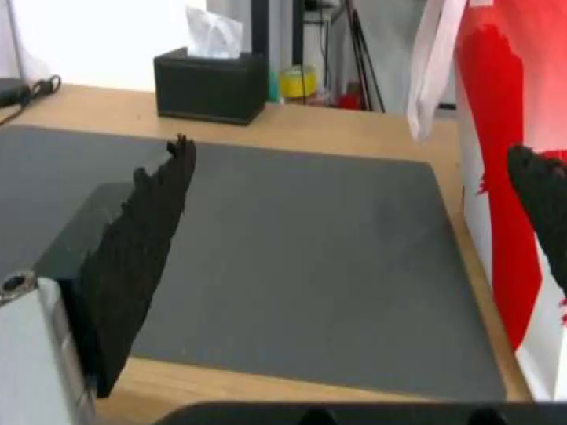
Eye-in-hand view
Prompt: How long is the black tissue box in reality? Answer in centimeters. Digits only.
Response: 23.1

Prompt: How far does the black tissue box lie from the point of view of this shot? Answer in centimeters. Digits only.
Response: 77.1

